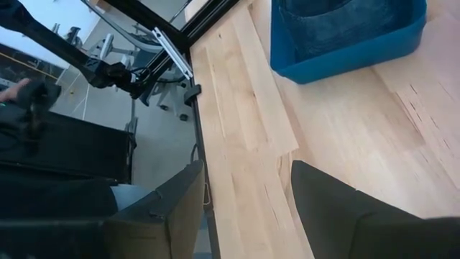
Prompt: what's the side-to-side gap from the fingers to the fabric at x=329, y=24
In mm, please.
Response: right: 131

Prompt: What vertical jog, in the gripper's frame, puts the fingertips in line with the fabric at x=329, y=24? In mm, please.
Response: up: 81

